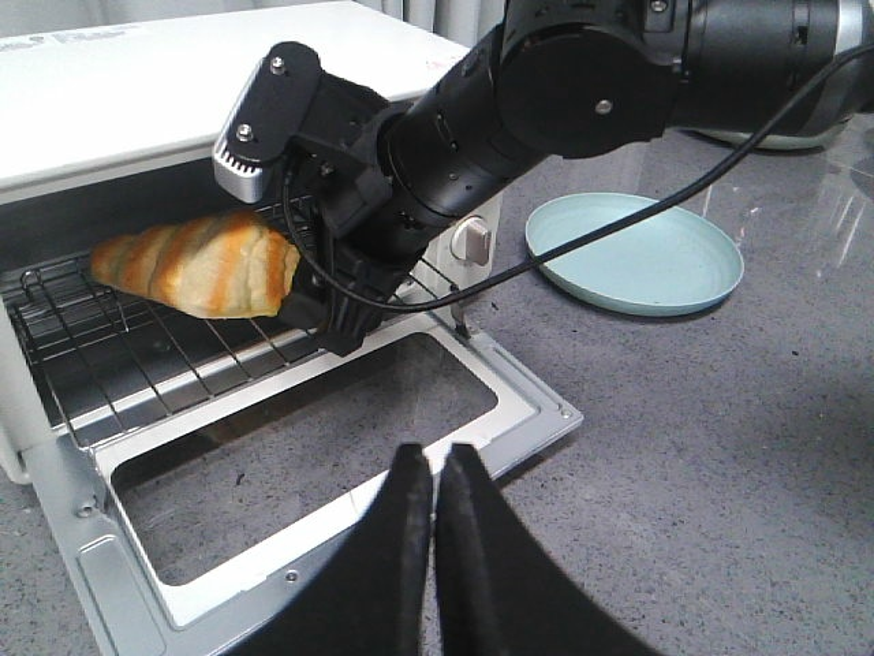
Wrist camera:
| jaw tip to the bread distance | 12.2 inches |
